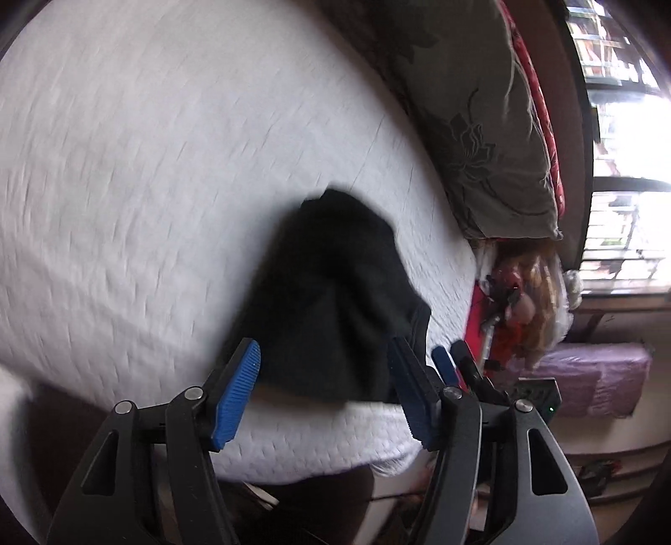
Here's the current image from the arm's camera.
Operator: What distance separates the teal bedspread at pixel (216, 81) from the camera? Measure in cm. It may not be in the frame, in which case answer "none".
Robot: none
Operator: Locate the folded black fabric pants and estimate the distance from the camera (cm). It may not be in the frame, in which case answer "none".
Robot: (336, 302), 18.2 centimeters
